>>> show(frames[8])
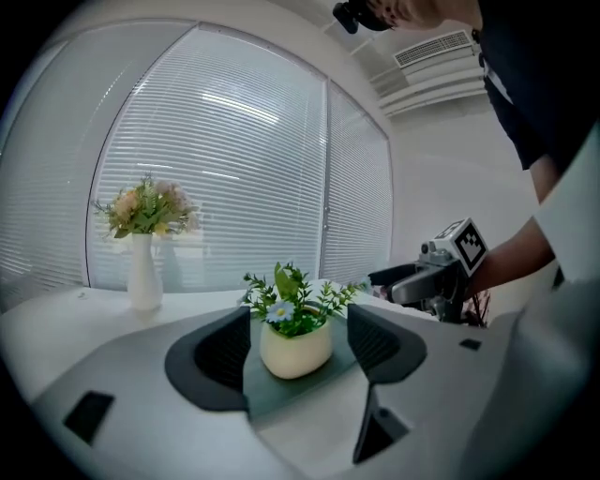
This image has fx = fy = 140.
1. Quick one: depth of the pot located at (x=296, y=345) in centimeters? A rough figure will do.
17
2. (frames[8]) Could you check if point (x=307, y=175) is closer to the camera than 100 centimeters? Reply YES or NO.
YES
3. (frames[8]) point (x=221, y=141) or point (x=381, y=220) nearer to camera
point (x=221, y=141)
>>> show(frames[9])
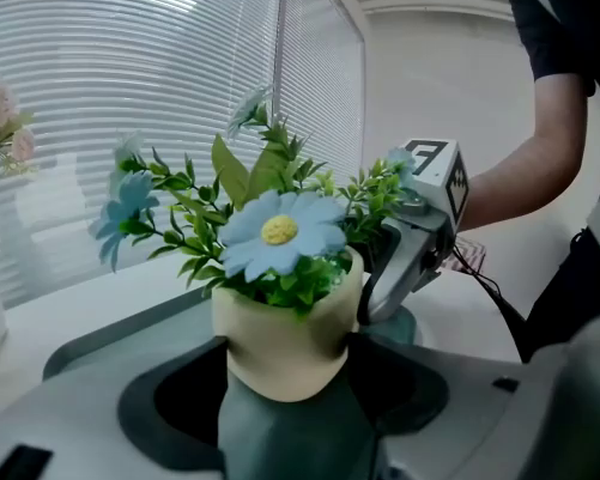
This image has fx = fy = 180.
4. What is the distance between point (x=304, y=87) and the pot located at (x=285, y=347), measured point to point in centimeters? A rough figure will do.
92
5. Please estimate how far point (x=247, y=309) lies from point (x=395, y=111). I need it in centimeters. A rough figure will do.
178
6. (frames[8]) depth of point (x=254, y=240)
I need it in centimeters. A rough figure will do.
58
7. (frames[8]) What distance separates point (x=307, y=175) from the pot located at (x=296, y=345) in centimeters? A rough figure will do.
74
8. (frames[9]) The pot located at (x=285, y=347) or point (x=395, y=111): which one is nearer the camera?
pot located at (x=285, y=347)
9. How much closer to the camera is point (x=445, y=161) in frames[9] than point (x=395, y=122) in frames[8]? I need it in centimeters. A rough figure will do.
128
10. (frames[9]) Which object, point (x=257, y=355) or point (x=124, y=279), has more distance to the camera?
point (x=124, y=279)
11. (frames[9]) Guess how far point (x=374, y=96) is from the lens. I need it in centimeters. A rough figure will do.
123
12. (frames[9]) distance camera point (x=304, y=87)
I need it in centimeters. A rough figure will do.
66
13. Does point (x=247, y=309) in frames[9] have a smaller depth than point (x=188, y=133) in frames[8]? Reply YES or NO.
YES
